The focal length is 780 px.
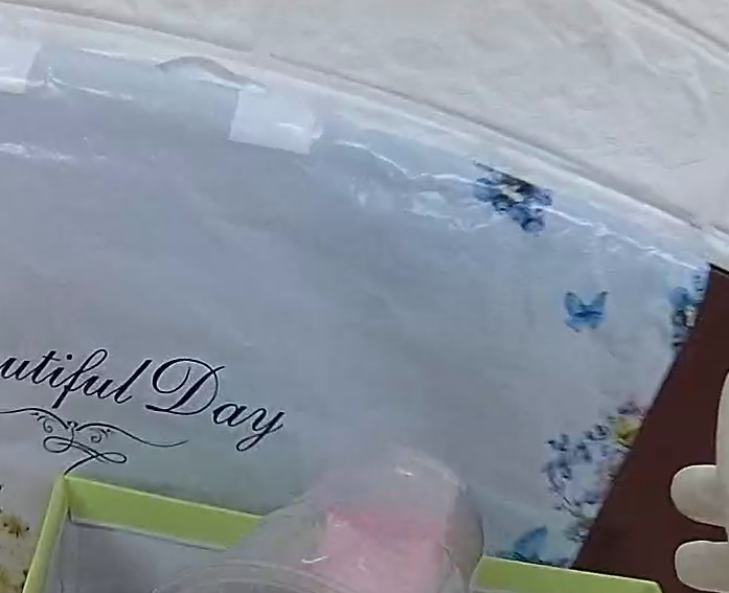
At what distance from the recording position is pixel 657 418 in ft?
1.085

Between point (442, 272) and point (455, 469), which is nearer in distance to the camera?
point (442, 272)

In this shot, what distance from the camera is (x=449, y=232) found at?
292 millimetres

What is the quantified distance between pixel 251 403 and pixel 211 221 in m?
0.076

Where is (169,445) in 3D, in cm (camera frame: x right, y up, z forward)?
(-8.2, -5.9, 31.3)

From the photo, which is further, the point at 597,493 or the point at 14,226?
the point at 597,493

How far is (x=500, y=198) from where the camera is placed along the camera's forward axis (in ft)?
0.956

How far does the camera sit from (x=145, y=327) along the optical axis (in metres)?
0.294

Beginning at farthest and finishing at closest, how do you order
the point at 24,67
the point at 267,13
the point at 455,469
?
the point at 455,469
the point at 267,13
the point at 24,67

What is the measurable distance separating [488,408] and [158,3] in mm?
211

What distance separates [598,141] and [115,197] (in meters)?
0.190

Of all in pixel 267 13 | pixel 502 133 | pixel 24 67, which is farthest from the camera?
pixel 502 133

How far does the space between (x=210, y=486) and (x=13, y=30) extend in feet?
0.675

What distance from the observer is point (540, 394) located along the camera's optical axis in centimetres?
31.9

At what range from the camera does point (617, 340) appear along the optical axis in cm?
31.3

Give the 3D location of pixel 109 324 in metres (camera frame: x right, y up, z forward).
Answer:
(-0.099, -0.008, 0.293)

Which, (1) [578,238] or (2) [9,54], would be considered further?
(1) [578,238]

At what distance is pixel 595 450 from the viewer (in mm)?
332

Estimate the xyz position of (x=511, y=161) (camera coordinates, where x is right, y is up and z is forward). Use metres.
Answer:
(0.058, 0.056, 0.308)

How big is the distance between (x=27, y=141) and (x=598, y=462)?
0.275 metres

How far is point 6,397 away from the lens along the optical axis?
30.0 centimetres

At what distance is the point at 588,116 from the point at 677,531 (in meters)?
0.210

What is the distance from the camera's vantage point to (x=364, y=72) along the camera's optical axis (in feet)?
0.959
